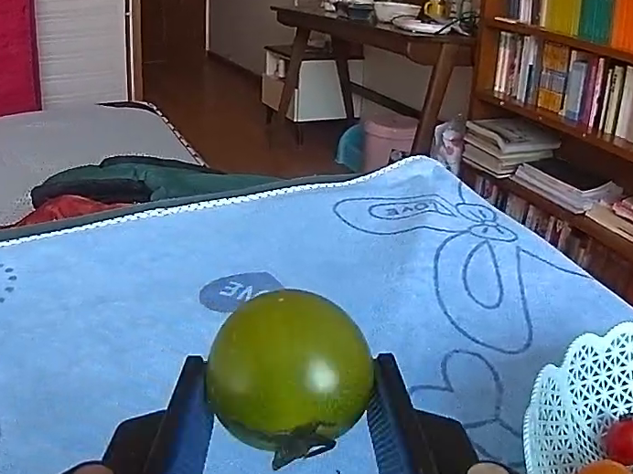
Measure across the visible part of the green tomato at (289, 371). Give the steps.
Actual size ≈ 3.4 cm
Opposite edges: (229, 432), (347, 314)
Size in the image = sqrt((347 - 229)^2 + (432 - 314)^2) = 167 px
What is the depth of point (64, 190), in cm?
95.9
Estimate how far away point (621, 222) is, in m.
1.398
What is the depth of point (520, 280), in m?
0.438
